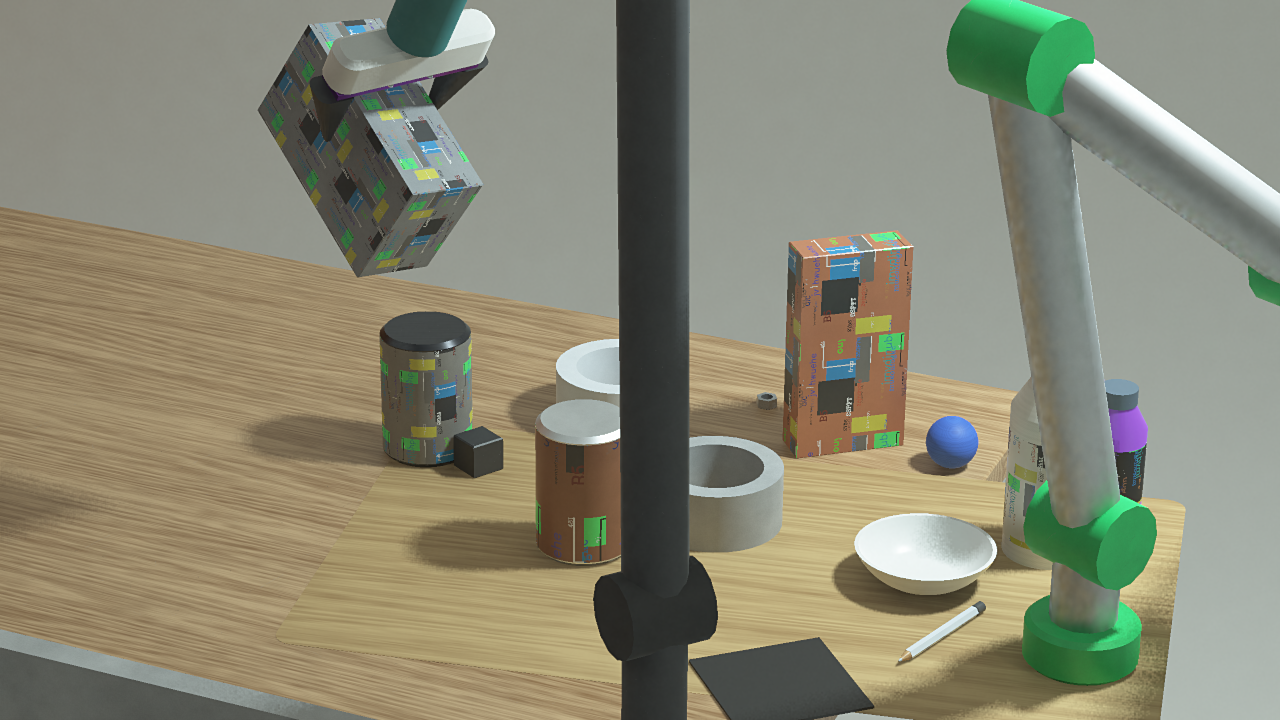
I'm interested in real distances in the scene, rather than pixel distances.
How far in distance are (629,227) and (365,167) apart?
421 millimetres

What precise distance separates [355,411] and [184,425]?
0.144m

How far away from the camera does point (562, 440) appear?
2.277 metres

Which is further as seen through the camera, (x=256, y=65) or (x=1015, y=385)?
(x=256, y=65)

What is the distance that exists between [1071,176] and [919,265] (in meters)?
2.518

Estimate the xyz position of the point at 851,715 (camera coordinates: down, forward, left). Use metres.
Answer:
(0.391, 3.332, -0.232)

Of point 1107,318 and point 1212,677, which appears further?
point 1107,318

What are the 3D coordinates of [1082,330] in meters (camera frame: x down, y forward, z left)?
(-0.020, 2.034, -0.297)

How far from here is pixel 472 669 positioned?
2180mm

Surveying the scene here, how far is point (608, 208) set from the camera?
4.682m

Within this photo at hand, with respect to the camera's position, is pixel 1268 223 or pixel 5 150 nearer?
pixel 1268 223

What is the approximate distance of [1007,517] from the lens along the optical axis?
7.646 feet

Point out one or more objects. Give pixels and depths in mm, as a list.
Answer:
- tile (781,682): 2162 mm
- cube (478,452): 2445 mm

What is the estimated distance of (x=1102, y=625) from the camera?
2.164m

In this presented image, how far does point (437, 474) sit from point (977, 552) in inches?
17.70

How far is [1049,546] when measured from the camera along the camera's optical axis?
7.048 feet

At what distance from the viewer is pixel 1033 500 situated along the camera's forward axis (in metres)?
2.157

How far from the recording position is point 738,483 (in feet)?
7.920
